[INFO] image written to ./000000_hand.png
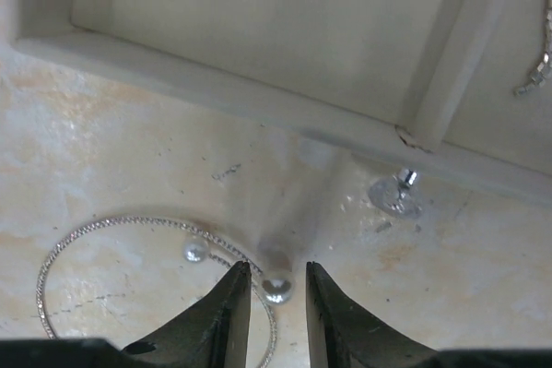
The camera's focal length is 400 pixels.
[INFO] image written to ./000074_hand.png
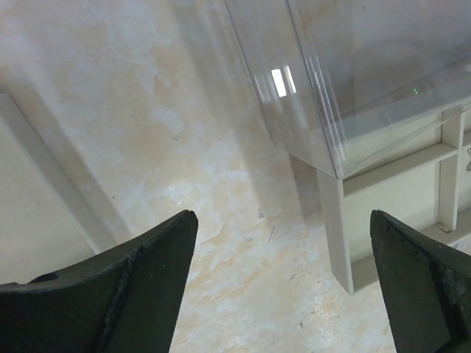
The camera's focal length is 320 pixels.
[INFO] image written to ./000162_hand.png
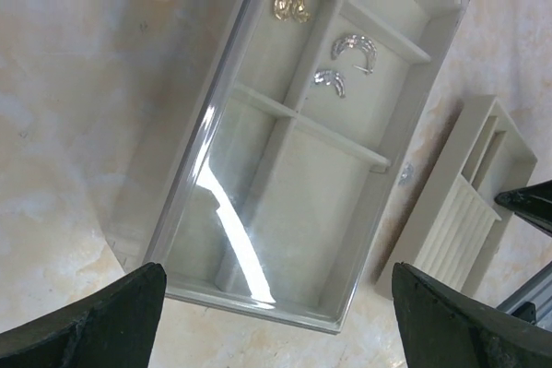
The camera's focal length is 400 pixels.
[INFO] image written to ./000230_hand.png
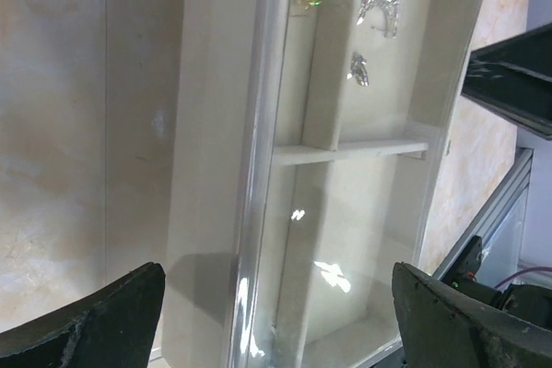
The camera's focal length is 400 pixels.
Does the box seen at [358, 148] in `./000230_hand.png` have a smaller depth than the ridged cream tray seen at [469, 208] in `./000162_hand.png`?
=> yes
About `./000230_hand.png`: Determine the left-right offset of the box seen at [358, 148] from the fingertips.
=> right by 3.9 centimetres
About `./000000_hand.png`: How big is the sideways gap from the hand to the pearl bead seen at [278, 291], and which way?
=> right by 0.1 centimetres
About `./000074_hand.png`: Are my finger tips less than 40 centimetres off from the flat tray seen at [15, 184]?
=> yes
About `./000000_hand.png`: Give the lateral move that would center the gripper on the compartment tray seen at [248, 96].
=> left by 0.8 centimetres
